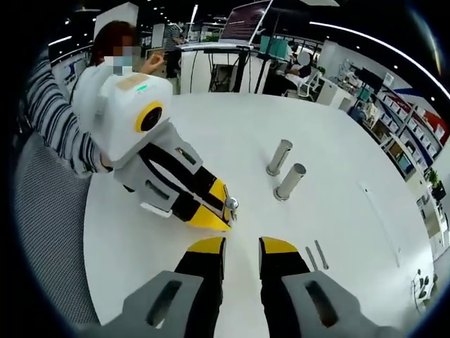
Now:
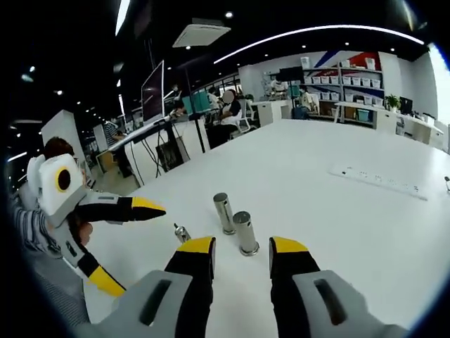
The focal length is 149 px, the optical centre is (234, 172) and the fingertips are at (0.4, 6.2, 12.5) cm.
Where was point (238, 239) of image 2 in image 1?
[279, 183]
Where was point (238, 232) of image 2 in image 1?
[286, 177]
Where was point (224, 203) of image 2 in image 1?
[287, 149]
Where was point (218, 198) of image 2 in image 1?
[284, 143]
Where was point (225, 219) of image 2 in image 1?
[277, 160]
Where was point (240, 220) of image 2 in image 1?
[299, 170]
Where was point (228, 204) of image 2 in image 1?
[288, 152]
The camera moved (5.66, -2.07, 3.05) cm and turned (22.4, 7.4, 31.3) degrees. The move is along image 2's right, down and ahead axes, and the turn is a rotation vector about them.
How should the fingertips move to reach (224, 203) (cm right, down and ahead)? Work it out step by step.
In image 1: (287, 149)
Lens distortion: small
Corrected for the turn = (287, 149) rotated by (-22.4, -7.4, -31.3) degrees = (263, 187)
Shift in x = 263 - 224 = 39 px
Pixels from centre = 263 - 234 = 29 px
Depth = (focal length × move right - pixels from centre × move ahead) / shift = (149 × 5.66 - 29 × 3.05) / 39 = (843.34 - 88.45) / 39 = 754.89 / 39 = 19.4 cm
Right of the camera = (x - centre x) × depth / focal length = (224 - 234) × 19.4 / 149 = -1.3 cm
Down from the camera = (y - centre y) × depth / focal length = (203 - 172) × 19.4 / 149 = 4.0 cm
From the fingertips = (right, down, depth) - fingertips = (-1.3, 4.0, 19.4) - (0.4, 6.2, 12.5) = (-1.7, -2.2, 6.9) cm
Between the fingers? no
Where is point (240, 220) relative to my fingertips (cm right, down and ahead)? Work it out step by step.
In image 1: (299, 170)
Lens distortion: small
Corrected for the turn = (299, 170) rotated by (-22.4, -7.4, -31.3) degrees = (285, 198)
Shift in x = 285 - 240 = 45 px
Pixels from centre = 285 - 234 = 51 px
Depth = (focal length × move right - pixels from centre × move ahead) / shift = (149 × 5.66 - 51 × 3.05) / 45 = (843.34 - 155.55) / 45 = 687.79 / 45 = 15.3 cm
Right of the camera ≈ 0.7 cm
Down from the camera ≈ 5.2 cm
From the fingertips = (right, down, depth) - fingertips = (0.7, 5.2, 15.3) - (0.4, 6.2, 12.5) = (0.3, -1.0, 2.8) cm
Between the fingers? no
